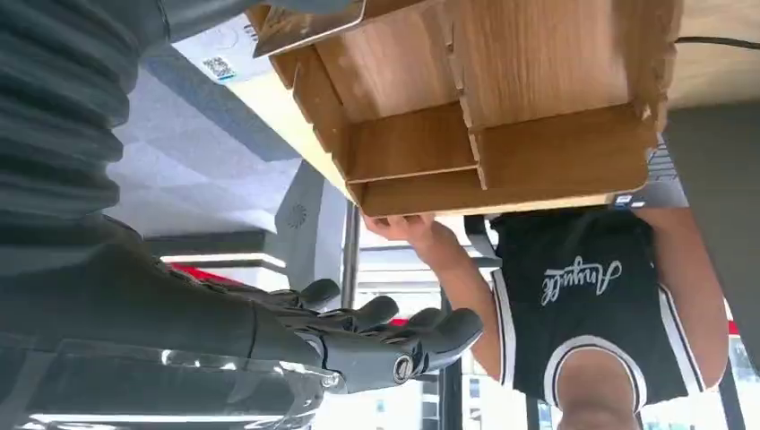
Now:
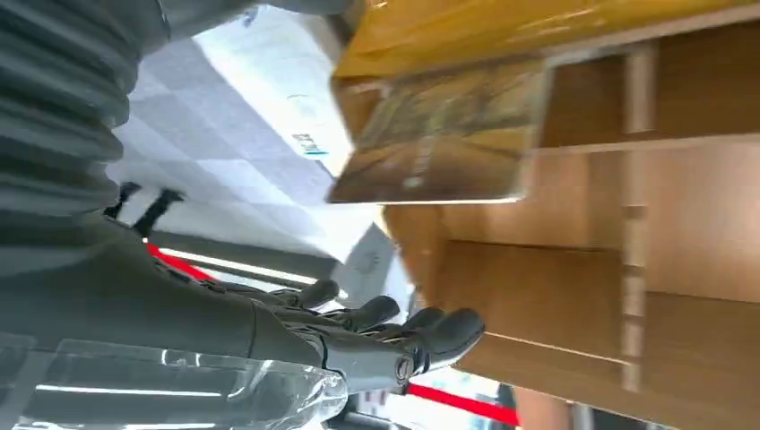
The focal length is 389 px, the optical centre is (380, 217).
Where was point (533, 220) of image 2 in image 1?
[406, 90]
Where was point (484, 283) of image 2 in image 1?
[381, 145]
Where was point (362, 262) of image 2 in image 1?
[292, 217]
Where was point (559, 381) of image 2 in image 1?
[443, 198]
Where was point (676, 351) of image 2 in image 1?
[508, 157]
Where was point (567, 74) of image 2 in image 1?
out of view
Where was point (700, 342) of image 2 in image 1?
[521, 148]
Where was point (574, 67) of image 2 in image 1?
out of view
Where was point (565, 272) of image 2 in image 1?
[434, 122]
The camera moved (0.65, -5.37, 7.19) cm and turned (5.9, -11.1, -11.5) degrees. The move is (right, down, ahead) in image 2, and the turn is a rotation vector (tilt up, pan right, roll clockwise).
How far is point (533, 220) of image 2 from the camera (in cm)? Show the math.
Same point in image 1: (406, 90)
Lens distortion: small
Without the rotation = (406, 90) rotated by (-5.9, 11.1, 11.5) degrees = (503, 144)
Disparity in y = 144 - 220 = -76 px
Pixels from centre = 144 - 217 = -73 px
Depth = (focal length × move down - pixels from centre × move ahead) / disparity = (389 × (-5.37) - (-73) × 7.19) / (-76) = (-2088.93 - (-524.87)) / (-76) = -1564.06 / (-76) = 20.6 cm
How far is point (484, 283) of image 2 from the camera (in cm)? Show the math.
Same point in image 1: (381, 145)
Lens distortion: small
Without the rotation = (381, 145) rotated by (-5.9, 11.1, 11.5) degrees = (467, 194)
Disparity in y = 194 - 283 = -89 px
Pixels from centre = 194 - 217 = -23 px
Depth = (focal length × move down - pixels from centre × move ahead) / disparity = (389 × (-5.37) - (-23) × 7.19) / (-89) = (-2088.93 - (-165.37)) / (-89) = -1923.56 / (-89) = 21.6 cm
